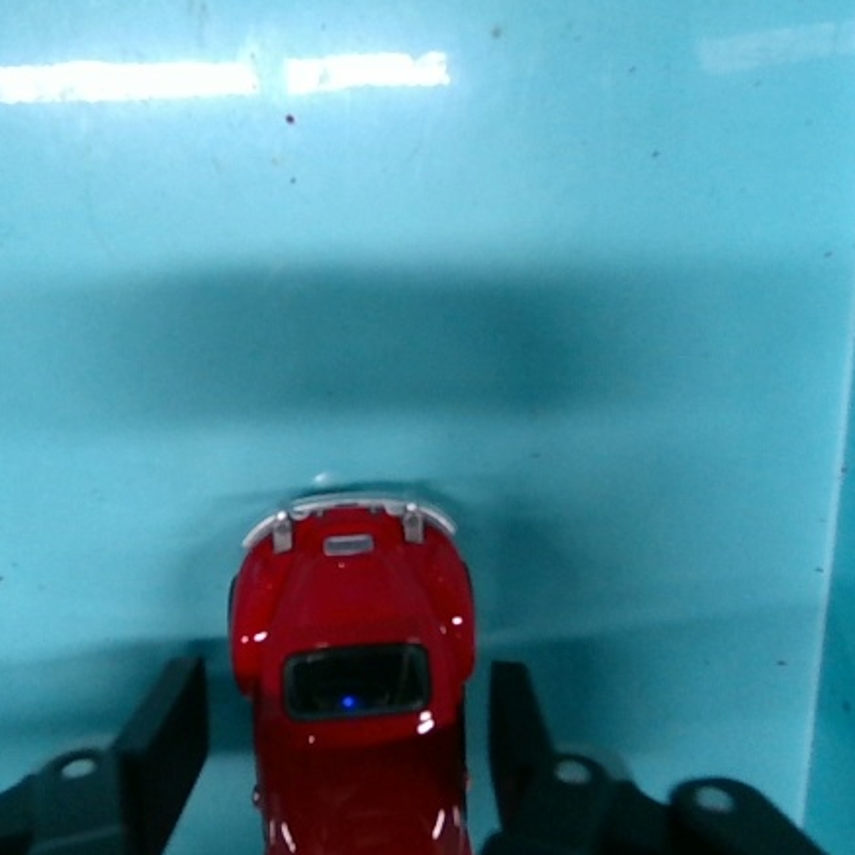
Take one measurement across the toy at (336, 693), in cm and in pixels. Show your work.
Actual size ≈ 3.8 cm
Edges: (245, 693), (462, 693)
Size in the image = 462 - 245 = 217 px
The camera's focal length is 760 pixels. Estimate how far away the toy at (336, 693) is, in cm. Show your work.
Depth = focal length × actual size / size in the image = 760 × 3.8 / 217 = 13.3 cm
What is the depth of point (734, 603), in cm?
16.7
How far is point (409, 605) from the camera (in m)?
0.13
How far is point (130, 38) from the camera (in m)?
0.13
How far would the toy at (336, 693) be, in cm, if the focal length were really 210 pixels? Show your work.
Depth = focal length × actual size / size in the image = 210 × 3.8 / 217 = 3.7 cm
